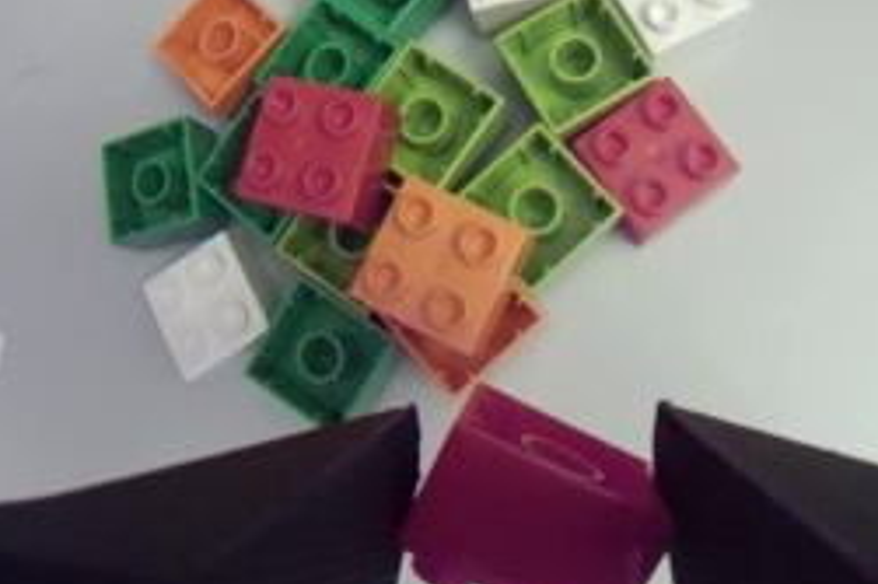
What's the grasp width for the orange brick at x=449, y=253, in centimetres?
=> 3.1 centimetres.
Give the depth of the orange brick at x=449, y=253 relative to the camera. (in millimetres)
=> 177 millimetres.
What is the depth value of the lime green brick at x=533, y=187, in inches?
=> 7.8 inches.
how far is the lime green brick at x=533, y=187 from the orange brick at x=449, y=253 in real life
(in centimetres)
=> 3.2 centimetres.
